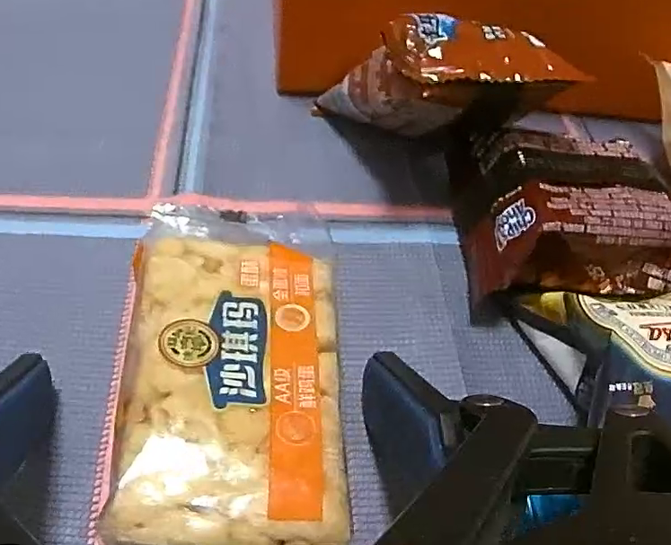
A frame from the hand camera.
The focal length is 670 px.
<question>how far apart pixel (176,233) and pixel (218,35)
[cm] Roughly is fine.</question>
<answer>I'd say 16cm.</answer>
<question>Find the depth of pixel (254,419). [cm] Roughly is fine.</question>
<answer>Somewhere near 12cm.</answer>
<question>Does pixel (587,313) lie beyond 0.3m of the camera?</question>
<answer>no</answer>
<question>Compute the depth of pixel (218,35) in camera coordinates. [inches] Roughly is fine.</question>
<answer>11in from the camera.</answer>
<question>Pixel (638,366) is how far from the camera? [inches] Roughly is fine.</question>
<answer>It's about 6in away.</answer>
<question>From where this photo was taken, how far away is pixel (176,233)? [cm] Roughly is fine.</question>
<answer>Roughly 16cm from the viewpoint.</answer>
